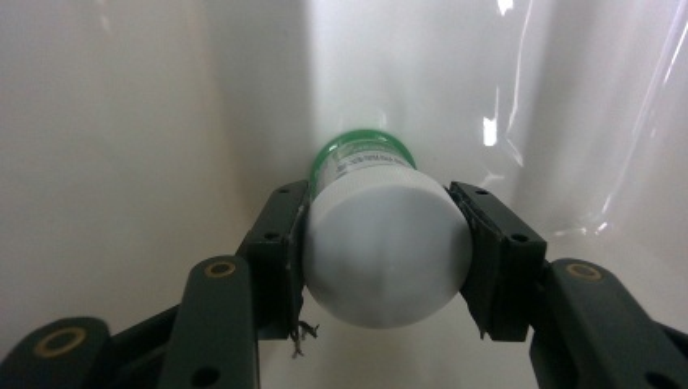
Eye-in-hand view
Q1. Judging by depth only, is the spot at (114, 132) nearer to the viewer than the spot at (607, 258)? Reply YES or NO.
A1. YES

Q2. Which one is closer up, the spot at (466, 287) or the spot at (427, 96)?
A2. The spot at (466, 287)

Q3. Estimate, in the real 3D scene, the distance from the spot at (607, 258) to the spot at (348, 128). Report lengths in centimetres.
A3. 13.2 cm

